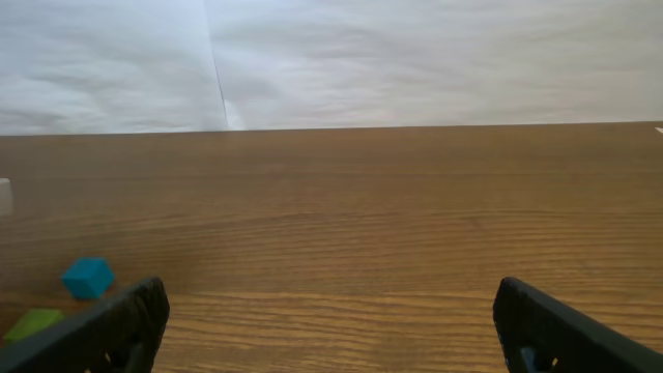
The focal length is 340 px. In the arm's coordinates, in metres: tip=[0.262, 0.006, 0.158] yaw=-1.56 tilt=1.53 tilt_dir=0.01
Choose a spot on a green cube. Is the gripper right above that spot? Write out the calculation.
Green cube: at (31, 323)
Going straight down, the gripper lands: below the picture
Error right in the picture ≈ -0.239 m
Error up in the picture ≈ 0.098 m
Picture right, in the arm's axes = (cos(yaw), sin(yaw)) = (cos(-1.56), sin(-1.56)) = (0.011, -1.000)
Picture up, in the arm's axes = (-sin(yaw), cos(yaw)) = (1.000, 0.011)
Move = error right · picture right + error up · picture up = -0.239 · (0.011, -1.000) + 0.098 · (1.000, 0.011) = (0.095, 0.240) m
Goal = tip + move = (0.262, 0.006) + (0.095, 0.240) = (0.357, 0.246) m
Distance to move = √(0.095² + 0.240²) = 0.258 m
Lined up (within 0.02 m)? 0.258 ≥ 0.02, so no
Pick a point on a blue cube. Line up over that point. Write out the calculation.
Blue cube: at (86, 277)
Going straight down, the gripper lands: below the picture
Error right in the picture ≈ -0.232 m
Error up in the picture ≈ 0.151 m
Picture right, in the arm's axes = (cos(yaw), sin(yaw)) = (cos(-1.56), sin(-1.56)) = (0.011, -1.000)
Picture up, in the arm's axes = (-sin(yaw), cos(yaw)) = (1.000, 0.011)
Move = error right · picture right + error up · picture up = -0.232 · (0.011, -1.000) + 0.151 · (1.000, 0.011) = (0.148, 0.234) m
Goal = tip + move = (0.262, 0.006) + (0.148, 0.234) = (0.410, 0.240) m
Distance to move = √(0.148² + 0.234²) = 0.277 m
Lined up before moving (within 0.02 m)? 0.277 ≥ 0.02, so no
